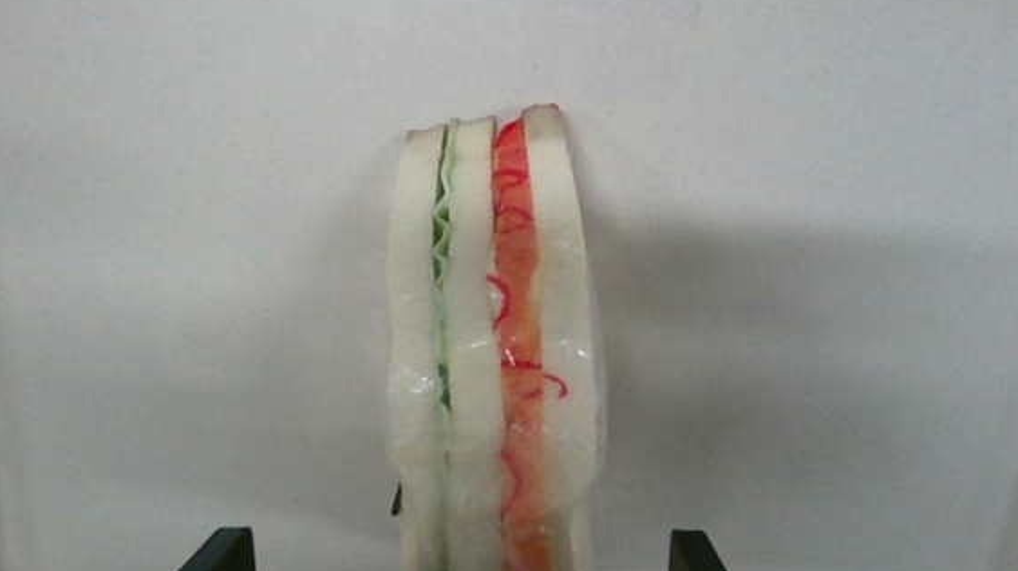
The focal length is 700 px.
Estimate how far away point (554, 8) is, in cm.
19.8
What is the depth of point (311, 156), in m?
0.212
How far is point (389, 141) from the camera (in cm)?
21.1
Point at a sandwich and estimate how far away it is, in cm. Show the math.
Location: (489, 414)
Opposite edges: (387, 423), (604, 421)
Span in pixels = √((604 - 387)² + (423 - 421)²) = 217 px
Actual span ≈ 4.9 cm
Distance from the camera = focal length · actual span / span in pixels = 700 · 4.9 / 217 = 15.8 cm
